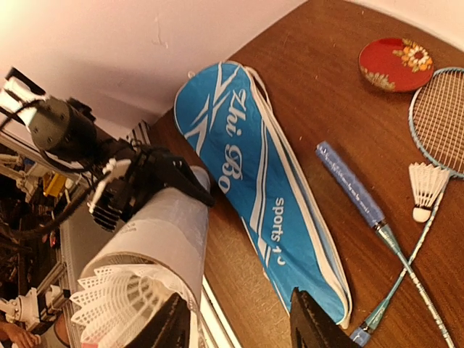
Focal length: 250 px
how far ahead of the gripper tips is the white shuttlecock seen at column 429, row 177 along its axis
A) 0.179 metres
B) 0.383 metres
A
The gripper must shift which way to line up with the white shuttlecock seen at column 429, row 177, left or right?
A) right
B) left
A
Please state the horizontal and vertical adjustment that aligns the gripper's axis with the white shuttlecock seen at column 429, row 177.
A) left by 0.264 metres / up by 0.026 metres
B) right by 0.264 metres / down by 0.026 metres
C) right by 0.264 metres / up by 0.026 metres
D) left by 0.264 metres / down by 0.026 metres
B
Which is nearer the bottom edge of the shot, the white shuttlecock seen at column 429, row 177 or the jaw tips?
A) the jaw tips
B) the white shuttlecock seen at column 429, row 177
A
